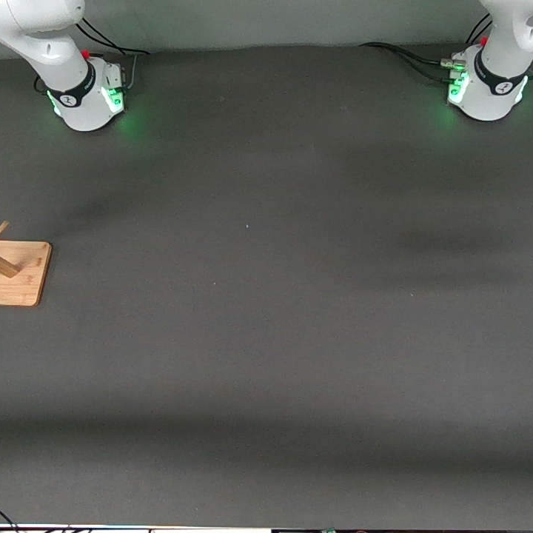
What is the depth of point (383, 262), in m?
1.106
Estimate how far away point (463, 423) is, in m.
0.976
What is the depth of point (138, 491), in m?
0.958
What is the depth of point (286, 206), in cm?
116.9
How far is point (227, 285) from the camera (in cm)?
110.7
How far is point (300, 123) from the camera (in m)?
1.241
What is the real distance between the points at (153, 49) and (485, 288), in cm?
108.1
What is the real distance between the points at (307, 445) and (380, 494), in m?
0.166
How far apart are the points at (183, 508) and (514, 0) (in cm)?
116.8
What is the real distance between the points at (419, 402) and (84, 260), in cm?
81.6
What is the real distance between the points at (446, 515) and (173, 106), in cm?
113.9
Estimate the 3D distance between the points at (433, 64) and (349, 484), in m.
1.051
